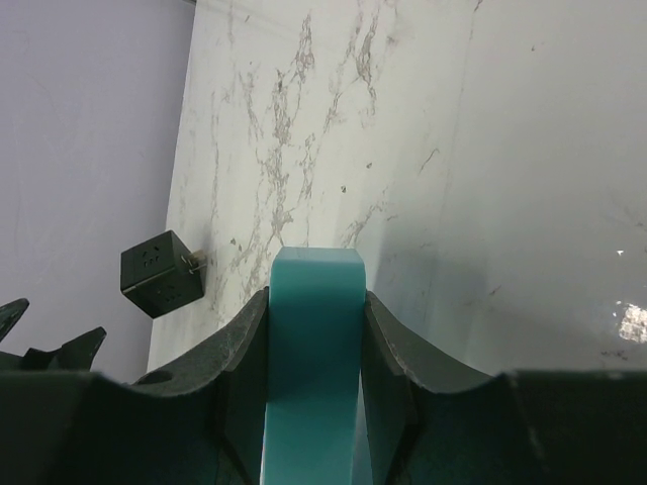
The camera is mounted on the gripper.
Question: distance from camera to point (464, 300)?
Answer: approximately 143 mm

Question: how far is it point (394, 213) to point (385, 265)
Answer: approximately 24 mm

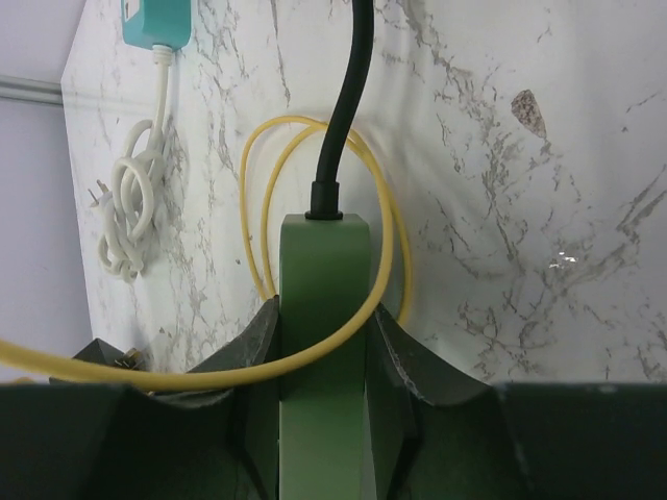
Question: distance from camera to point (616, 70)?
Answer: approximately 100 mm

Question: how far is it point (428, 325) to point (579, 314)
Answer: approximately 52 mm

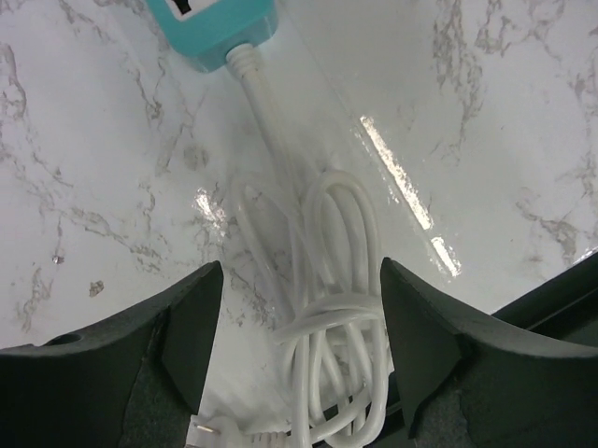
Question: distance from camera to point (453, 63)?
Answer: approximately 187 mm

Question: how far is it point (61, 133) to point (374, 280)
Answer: approximately 176 mm

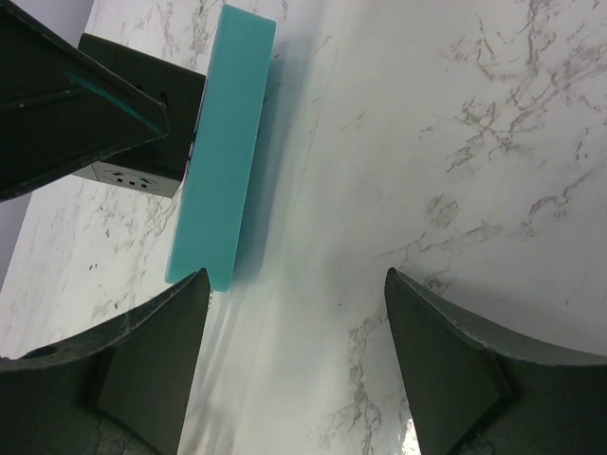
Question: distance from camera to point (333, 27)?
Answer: approximately 214 mm

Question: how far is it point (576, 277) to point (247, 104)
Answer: approximately 166 mm

